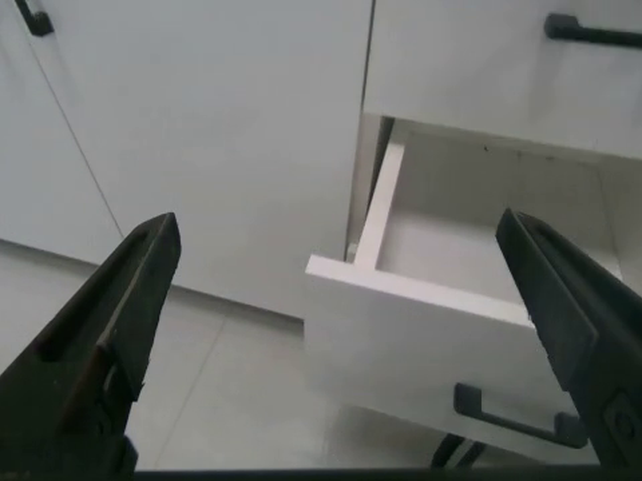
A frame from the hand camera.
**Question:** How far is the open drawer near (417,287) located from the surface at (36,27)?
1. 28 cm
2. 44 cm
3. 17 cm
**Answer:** 2

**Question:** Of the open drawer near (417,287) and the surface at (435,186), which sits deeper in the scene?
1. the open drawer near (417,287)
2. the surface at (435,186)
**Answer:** 2

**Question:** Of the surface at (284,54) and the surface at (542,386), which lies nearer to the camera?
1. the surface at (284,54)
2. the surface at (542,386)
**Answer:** 2

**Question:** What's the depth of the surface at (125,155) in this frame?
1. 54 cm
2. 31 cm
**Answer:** 1

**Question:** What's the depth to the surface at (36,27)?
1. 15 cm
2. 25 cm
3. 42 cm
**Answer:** 3

